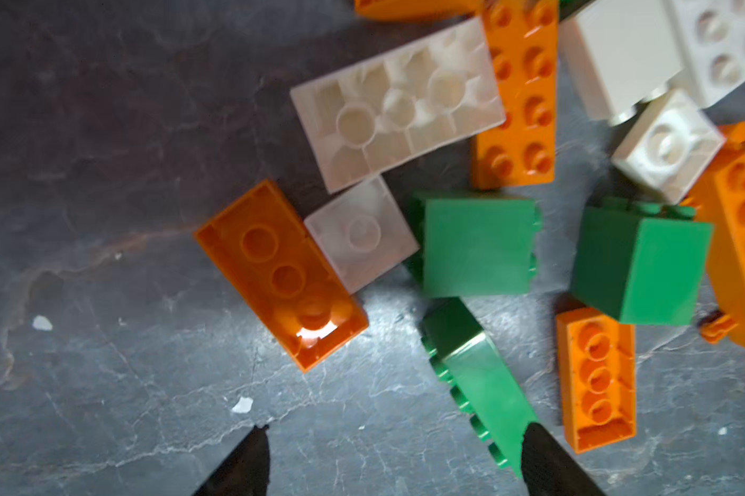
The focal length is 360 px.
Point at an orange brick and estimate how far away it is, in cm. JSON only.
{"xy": [257, 242], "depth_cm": 12.8}
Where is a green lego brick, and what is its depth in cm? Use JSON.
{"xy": [641, 249], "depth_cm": 12.9}
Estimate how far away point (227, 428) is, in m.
0.15
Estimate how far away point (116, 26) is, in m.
0.12
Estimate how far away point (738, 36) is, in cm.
13.1
